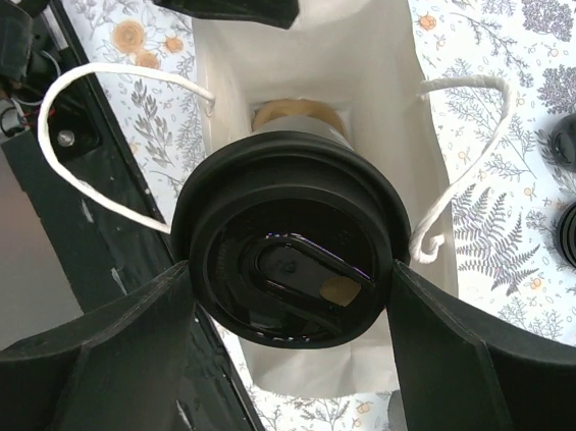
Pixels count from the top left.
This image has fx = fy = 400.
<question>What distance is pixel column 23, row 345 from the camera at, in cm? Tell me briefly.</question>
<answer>From where the picture was taken, pixel column 23, row 345 is about 7.3 cm away.</answer>
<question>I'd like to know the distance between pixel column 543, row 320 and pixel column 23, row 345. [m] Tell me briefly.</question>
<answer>The 3D distance between pixel column 543, row 320 and pixel column 23, row 345 comes to 0.525 m.</answer>
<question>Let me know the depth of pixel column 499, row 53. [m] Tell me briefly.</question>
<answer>Pixel column 499, row 53 appears at a camera distance of 0.471 m.</answer>
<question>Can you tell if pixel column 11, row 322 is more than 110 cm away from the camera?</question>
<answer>No</answer>
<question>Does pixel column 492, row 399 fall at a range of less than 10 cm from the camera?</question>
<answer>Yes</answer>
